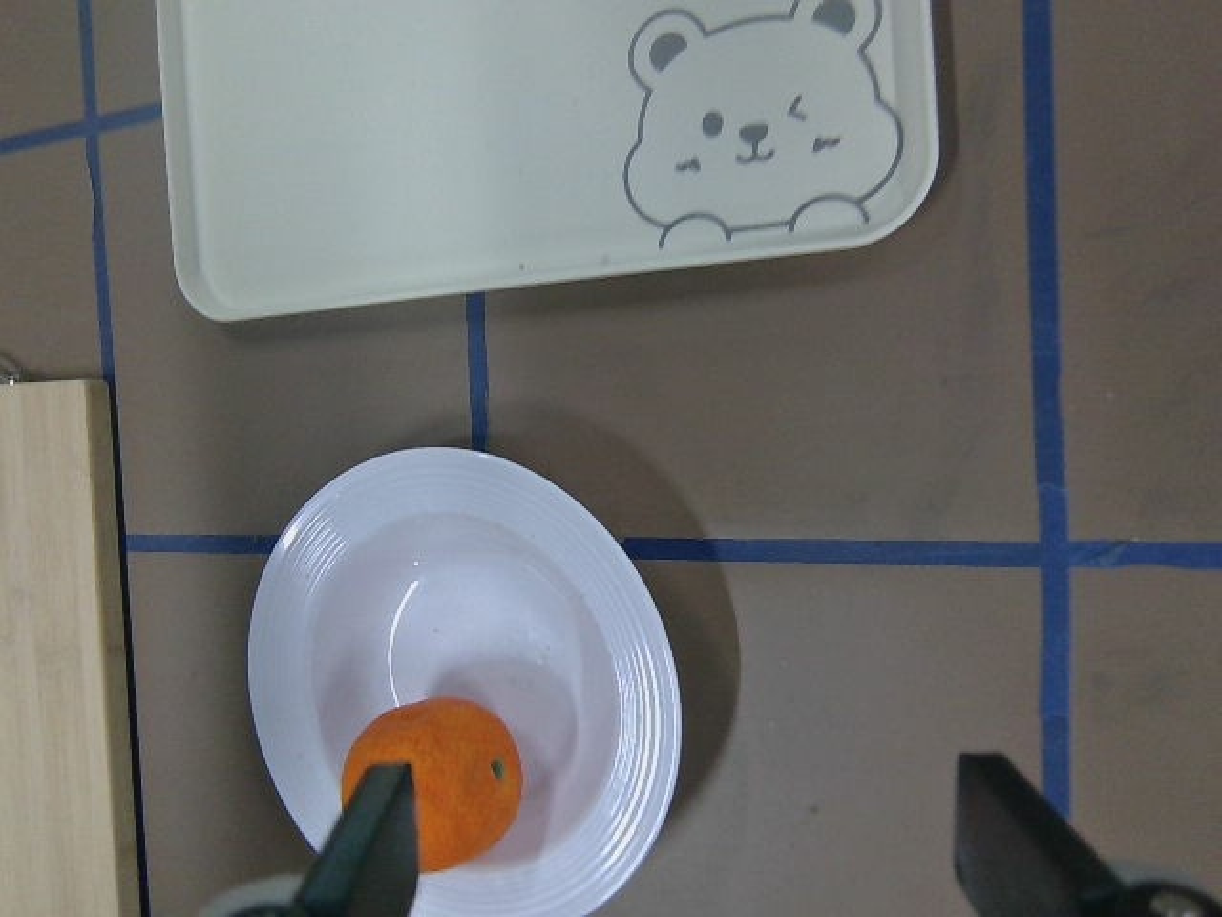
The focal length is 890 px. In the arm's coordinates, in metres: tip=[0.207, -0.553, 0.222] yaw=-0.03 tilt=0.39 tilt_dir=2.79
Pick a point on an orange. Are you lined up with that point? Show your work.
Orange: pixel (455, 744)
Spot straight below the gripper: (839, 599)
Gap right in the image ≈ -0.153 m
Gap up in the image ≈ -0.060 m
Image right, in the arm's axes = (cos(yaw), sin(yaw)) = (cos(-0.03), sin(-0.03)) = (1.000, -0.030)
Image up, in the arm's axes = (-sin(yaw), cos(yaw)) = (0.030, 1.000)
Move = gap right × image right + gap up × image up = -0.153 × (1.000, -0.030) + (-0.060) × (0.030, 1.000) = (-0.155, -0.055) m
New position = tip + move = (0.207, -0.553) + (-0.155, -0.055) = (0.052, -0.608) m
Distance to move = √((-0.155)² + (-0.055)²) = 0.164 m
Lined up (within 0.02 m)? 0.164 ≥ 0.02, so no
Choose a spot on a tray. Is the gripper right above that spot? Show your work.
Tray: pixel (375, 151)
Spot straight below the gripper: (839, 599)
Gap right in the image ≈ -0.214 m
Gap up in the image ≈ 0.212 m
Image right, in the arm's axes = (cos(yaw), sin(yaw)) = (cos(-0.03), sin(-0.03)) = (1.000, -0.030)
Image up, in the arm's axes = (-sin(yaw), cos(yaw)) = (0.030, 1.000)
Move = gap right × image right + gap up × image up = -0.214 × (1.000, -0.030) + 0.212 × (0.030, 1.000) = (-0.208, 0.218) m
New position = tip + move = (0.207, -0.553) + (-0.208, 0.218) = (-0.001, -0.335) m
Distance to move = √((-0.208)² + 0.218²) = 0.301 m
Lined up (within 0.02 m)? 0.301 ≥ 0.02, so no
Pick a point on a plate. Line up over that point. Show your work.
Plate: pixel (440, 572)
Spot straight below the gripper: (839, 599)
Gap right in the image ≈ -0.184 m
Gap up in the image ≈ 0.007 m
Image right, in the arm's axes = (cos(yaw), sin(yaw)) = (cos(-0.03), sin(-0.03)) = (1.000, -0.030)
Image up, in the arm's axes = (-sin(yaw), cos(yaw)) = (0.030, 1.000)
Move = gap right × image right + gap up × image up = -0.184 × (1.000, -0.030) + 0.007 × (0.030, 1.000) = (-0.184, 0.013) m
New position = tip + move = (0.207, -0.553) + (-0.184, 0.013) = (0.023, -0.540) m
Distance to move = √((-0.184)² + 0.013²) = 0.184 m
Lined up to begin with (within 0.02 m)? 0.184 ≥ 0.02, so no
